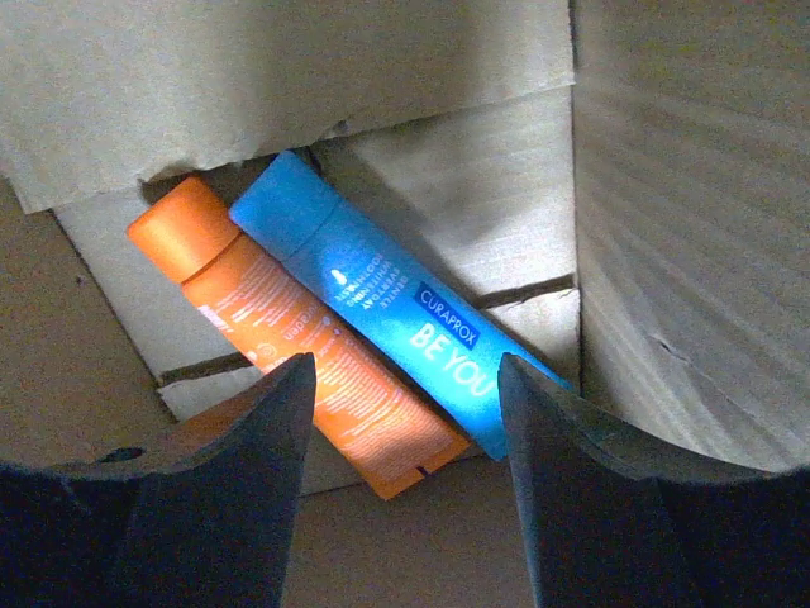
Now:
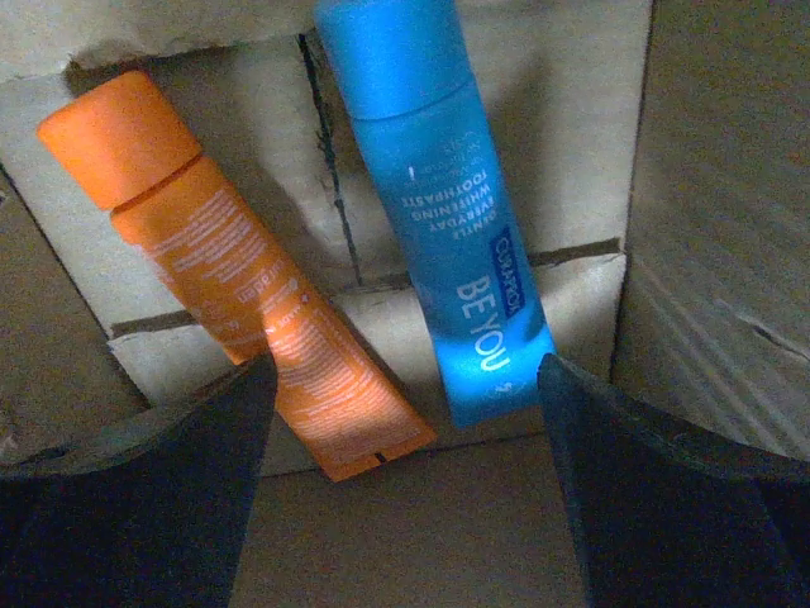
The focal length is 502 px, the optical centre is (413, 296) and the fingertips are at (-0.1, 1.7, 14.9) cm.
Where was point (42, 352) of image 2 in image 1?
[104, 396]
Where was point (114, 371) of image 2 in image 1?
[163, 413]
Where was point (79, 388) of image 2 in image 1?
[135, 423]
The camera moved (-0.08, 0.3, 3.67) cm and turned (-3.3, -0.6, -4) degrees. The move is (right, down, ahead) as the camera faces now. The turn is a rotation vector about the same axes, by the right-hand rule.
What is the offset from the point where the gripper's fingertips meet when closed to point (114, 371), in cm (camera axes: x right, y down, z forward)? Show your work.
Match in image 1: (163, 413)
Lens distortion: small
With the camera's turn undone = (163, 413) rotated by (3.3, 0.6, 4) degrees = (166, 365)
Disparity in x = 166 - 114 = 52 px
Pixels from centre = 166 - 413 = -247 px
Depth = (focal length × move right - pixels from centre × move ahead) / disparity = (502 × (-0.08) - (-247) × 3.67) / 52 = (-40.16 - (-906.49)) / 52 = 866.33 / 52 = 16.7 cm
Right of the camera ≈ -10.1 cm
Down from the camera ≈ 2.6 cm
From the fingertips = (right, down, depth) - fingertips = (-10.1, 2.6, 16.7) - (-0.1, 1.7, 14.9) = (-10.0, 0.9, 1.8) cm
Between the fingers? no
